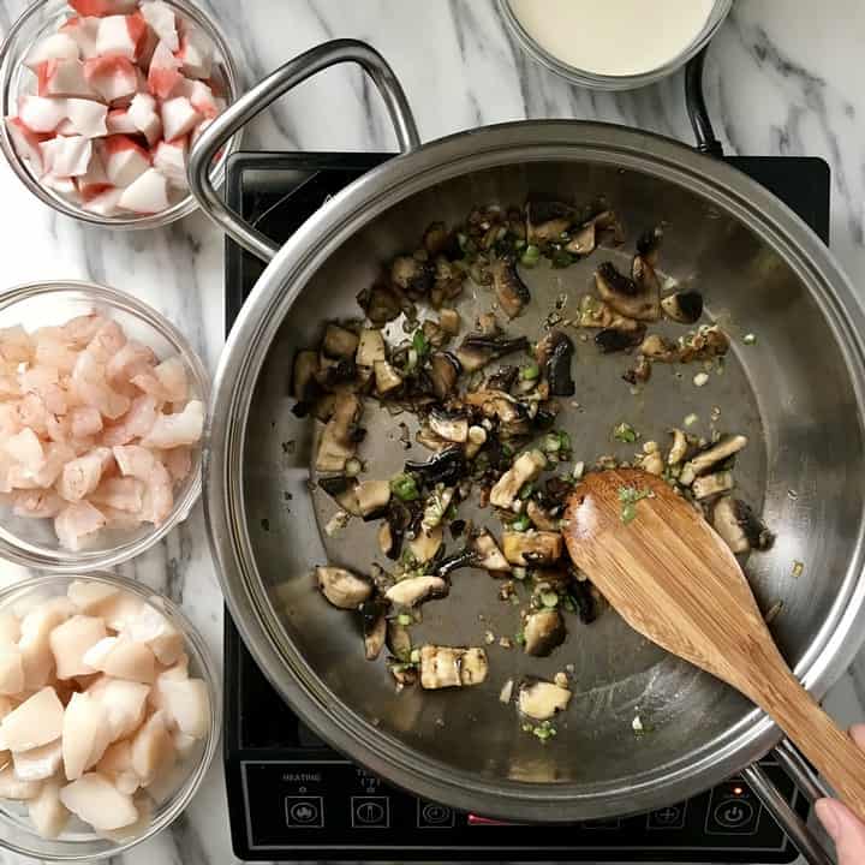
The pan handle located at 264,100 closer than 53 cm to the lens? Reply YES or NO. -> NO.
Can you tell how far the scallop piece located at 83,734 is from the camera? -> 72 cm.
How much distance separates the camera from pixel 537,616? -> 77 cm.
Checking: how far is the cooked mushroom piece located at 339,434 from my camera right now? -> 77 cm.
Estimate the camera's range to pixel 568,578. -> 77 cm.
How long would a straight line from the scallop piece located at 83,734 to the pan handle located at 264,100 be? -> 28 cm.
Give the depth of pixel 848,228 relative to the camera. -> 79 cm.
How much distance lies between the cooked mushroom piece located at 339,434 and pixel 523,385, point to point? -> 9 cm.
